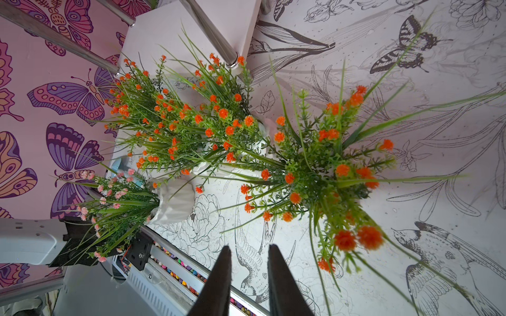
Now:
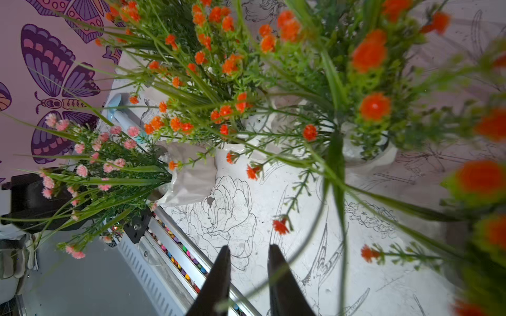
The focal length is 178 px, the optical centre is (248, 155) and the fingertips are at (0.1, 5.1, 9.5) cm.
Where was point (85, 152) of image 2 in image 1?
[104, 190]
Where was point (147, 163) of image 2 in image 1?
[141, 192]
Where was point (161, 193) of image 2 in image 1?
[153, 214]
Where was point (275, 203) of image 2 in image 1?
[233, 203]
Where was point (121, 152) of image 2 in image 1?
[124, 186]
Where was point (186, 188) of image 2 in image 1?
[171, 207]
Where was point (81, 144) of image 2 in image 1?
[101, 185]
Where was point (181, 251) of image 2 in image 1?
[177, 264]
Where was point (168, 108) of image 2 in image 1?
[148, 153]
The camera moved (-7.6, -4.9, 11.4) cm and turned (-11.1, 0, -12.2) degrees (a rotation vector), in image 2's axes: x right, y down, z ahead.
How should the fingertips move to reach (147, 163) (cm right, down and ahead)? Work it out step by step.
Match in image 1: (141, 192)
Lens distortion: small, but non-square pixels can throw off triangulation
Depth by eye ≈ 19.8 cm
Right of the camera = (x − centre x) × depth ÷ focal length = (147 − 248) × 19.8 ÷ 178 = -11.2 cm
Down from the camera = (y − centre y) × depth ÷ focal length = (163 − 155) × 19.8 ÷ 178 = 0.9 cm
From the fingertips = (right, down, depth) − fingertips = (-11.2, 0.9, 19.8) − (0.1, 5.1, 9.5) = (-11.3, -4.2, 10.3) cm
Between the fingers? no
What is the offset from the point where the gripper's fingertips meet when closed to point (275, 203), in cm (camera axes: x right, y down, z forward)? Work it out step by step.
Match in image 1: (233, 203)
Lens distortion: small
Corrected for the turn = (233, 203) rotated by (11.1, 0, 12.2) degrees = (228, 164)
Disparity in x = 228 − 275 = -47 px
Pixels from centre = 228 − 248 = -20 px
Depth = (focal length × move right − pixels from centre × move ahead) ÷ disparity = (178 × (-7.6) − (-20) × 11.4) ÷ (-47) = (-1352.8 − (-228)) ÷ (-47) = -1124.8 ÷ (-47) = 23.9 cm
Right of the camera ≈ 3.6 cm
Down from the camera ≈ 6.0 cm
From the fingertips = (right, down, depth) − fingertips = (3.6, 6.0, 23.9) − (0.1, 5.1, 9.5) = (3.5, 0.9, 14.4) cm
Between the fingers? no
